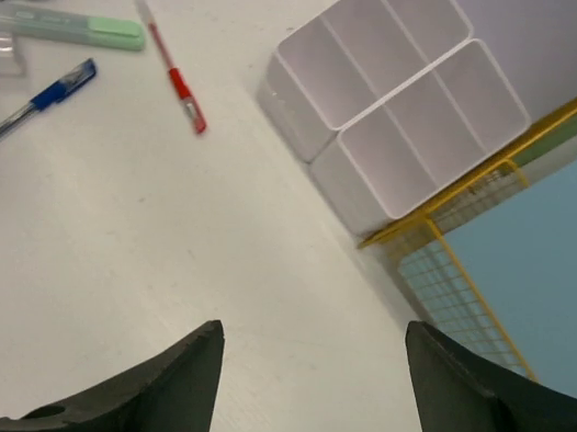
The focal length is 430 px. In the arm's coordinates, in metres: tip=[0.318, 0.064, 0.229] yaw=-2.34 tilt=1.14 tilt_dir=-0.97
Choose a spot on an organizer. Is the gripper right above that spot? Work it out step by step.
Organizer: pixel (460, 110)
Spot straight below the gripper: (201, 361)
Gap right in the image: about 0.198 m
Gap up in the image: about 0.220 m
Image right, in the arm's axes = (cos(yaw), sin(yaw)) = (cos(-2.34), sin(-2.34)) = (-0.696, -0.718)
Image up, in the arm's axes = (-sin(yaw), cos(yaw)) = (0.718, -0.696)
Move = gap right * image right + gap up * image up = 0.198 * (-0.696, -0.718) + 0.220 * (0.718, -0.696) = (0.020, -0.295) m
Target = tip + move = (0.318, 0.064) + (0.020, -0.295) = (0.338, -0.231) m
Distance to move = sqrt(0.020^2 + (-0.295)^2) = 0.296 m
Lined up (within 0.02 m)? 0.296 >= 0.02, so no
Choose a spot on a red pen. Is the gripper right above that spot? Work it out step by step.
Red pen: pixel (181, 88)
Spot straight below the gripper: (201, 361)
Gap right in the image: about -0.035 m
Gap up in the image: about 0.247 m
Image right, in the arm's axes = (cos(yaw), sin(yaw)) = (cos(-2.34), sin(-2.34)) = (-0.696, -0.718)
Image up, in the arm's axes = (-sin(yaw), cos(yaw)) = (0.718, -0.696)
Move = gap right * image right + gap up * image up = -0.035 * (-0.696, -0.718) + 0.247 * (0.718, -0.696) = (0.202, -0.147) m
Target = tip + move = (0.318, 0.064) + (0.202, -0.147) = (0.520, -0.083) m
Distance to move = sqrt(0.202^2 + (-0.147)^2) = 0.250 m
Lined up (within 0.02 m)? 0.250 >= 0.02, so no
